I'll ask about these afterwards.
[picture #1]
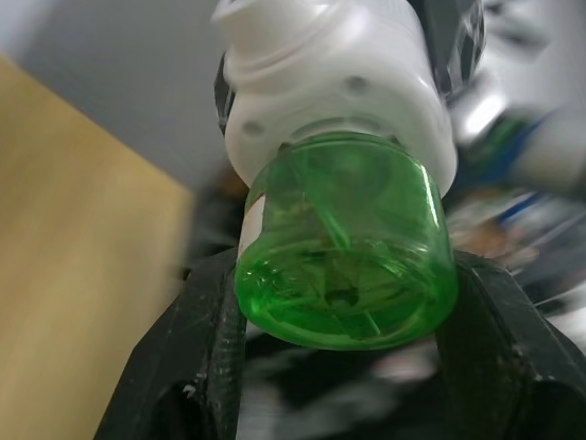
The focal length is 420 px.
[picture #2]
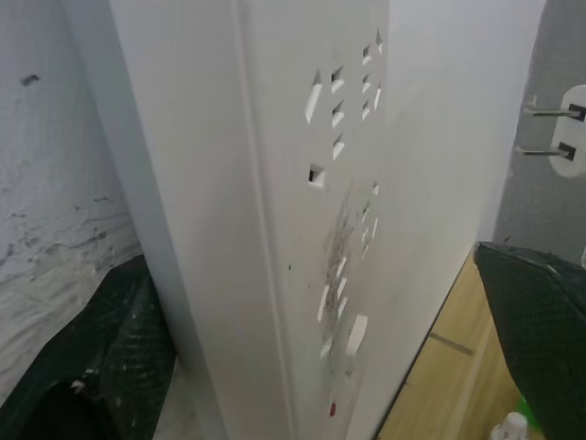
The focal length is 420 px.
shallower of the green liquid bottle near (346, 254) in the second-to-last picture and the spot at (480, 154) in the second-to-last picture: green liquid bottle near (346, 254) in the second-to-last picture
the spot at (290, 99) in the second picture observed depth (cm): 6.7
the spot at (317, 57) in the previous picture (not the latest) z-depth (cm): 8.0
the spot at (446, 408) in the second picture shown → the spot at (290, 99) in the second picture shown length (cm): 36.2
